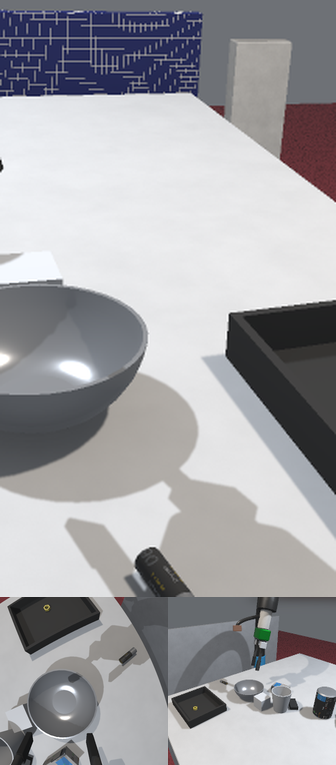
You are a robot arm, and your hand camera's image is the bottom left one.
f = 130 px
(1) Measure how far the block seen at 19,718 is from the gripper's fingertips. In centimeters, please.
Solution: About 13.5 cm.
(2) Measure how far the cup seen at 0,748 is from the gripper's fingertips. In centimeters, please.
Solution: About 21.5 cm.
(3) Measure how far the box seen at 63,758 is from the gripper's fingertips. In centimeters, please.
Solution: About 14.1 cm.
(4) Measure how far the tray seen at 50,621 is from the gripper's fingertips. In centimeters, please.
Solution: About 27.7 cm.
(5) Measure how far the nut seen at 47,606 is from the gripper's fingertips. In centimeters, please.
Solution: About 31.8 cm.
